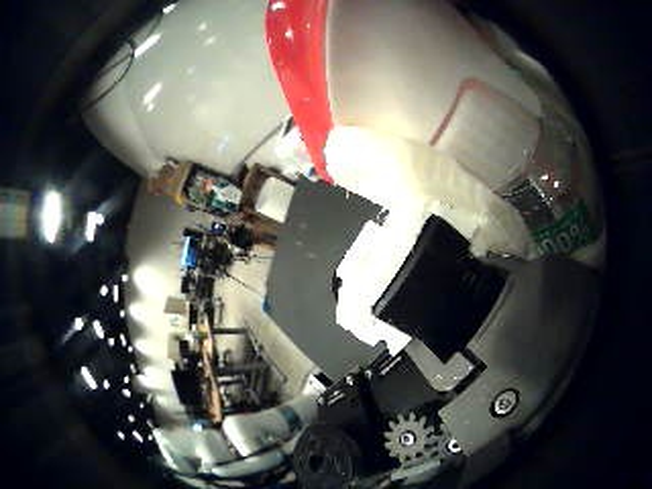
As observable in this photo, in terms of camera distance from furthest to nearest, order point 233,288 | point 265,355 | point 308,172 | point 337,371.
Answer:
point 233,288 → point 265,355 → point 308,172 → point 337,371

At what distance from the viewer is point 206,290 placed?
407.1 centimetres

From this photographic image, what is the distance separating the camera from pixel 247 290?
2581mm

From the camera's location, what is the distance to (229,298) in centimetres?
322.7

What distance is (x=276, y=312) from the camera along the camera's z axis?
0.545 metres

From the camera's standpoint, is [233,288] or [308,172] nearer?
[308,172]

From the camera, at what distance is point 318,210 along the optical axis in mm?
521

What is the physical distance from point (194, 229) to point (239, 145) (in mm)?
4353

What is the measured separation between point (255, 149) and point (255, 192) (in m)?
0.354

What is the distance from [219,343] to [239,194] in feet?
14.253

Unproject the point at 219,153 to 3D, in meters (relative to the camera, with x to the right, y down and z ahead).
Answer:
(-1.014, -0.856, 1.187)

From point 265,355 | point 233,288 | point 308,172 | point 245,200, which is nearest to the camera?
point 308,172

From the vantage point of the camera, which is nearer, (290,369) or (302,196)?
(302,196)

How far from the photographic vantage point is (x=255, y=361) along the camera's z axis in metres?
1.892

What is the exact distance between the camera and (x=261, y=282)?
228.0cm

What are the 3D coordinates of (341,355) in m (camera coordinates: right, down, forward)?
(0.043, 0.279, 0.325)

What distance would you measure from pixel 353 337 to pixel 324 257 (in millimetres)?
225

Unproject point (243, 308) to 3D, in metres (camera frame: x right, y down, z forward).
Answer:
(-1.492, 1.246, 2.550)

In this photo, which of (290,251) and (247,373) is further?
(247,373)

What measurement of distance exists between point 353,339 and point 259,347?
225.0cm

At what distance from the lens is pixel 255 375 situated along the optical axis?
186.5 centimetres

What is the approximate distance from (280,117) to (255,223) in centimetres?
89.8

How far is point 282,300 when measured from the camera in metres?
0.535
